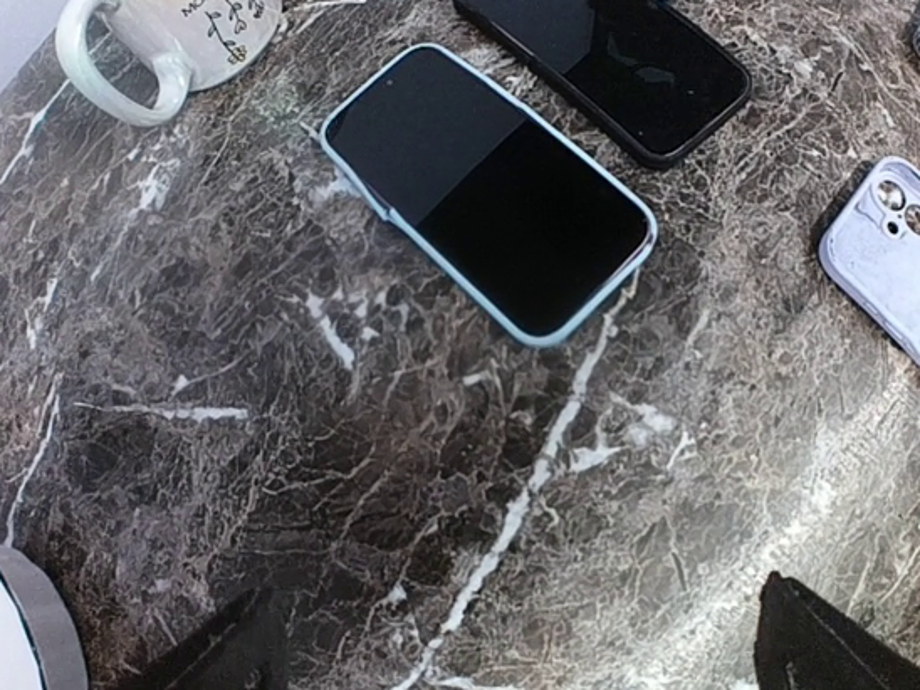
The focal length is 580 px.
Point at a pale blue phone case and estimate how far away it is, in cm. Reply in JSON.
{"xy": [376, 203], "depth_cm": 23.9}
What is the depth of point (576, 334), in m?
0.23
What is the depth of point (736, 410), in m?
0.22
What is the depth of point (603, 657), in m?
0.20
